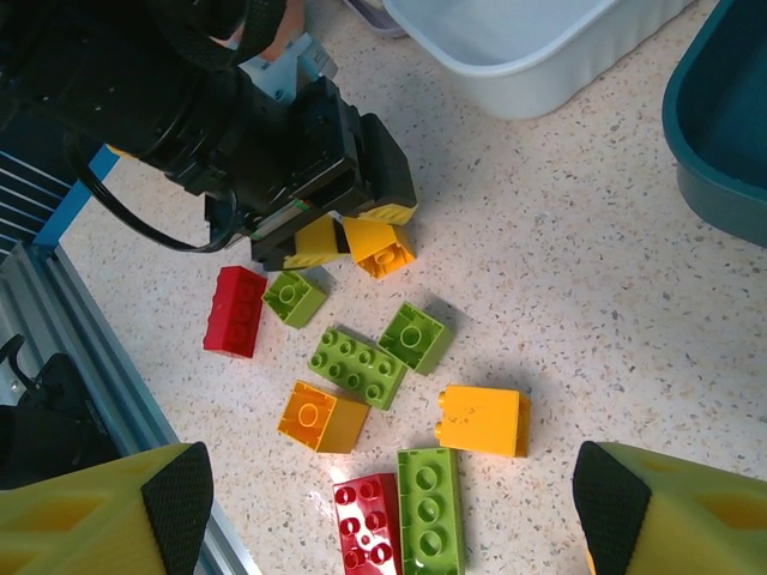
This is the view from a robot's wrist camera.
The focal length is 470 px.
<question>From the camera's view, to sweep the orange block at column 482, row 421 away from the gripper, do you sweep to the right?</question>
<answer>Yes</answer>
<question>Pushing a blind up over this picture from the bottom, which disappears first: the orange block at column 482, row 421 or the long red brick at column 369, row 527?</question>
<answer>The long red brick</answer>
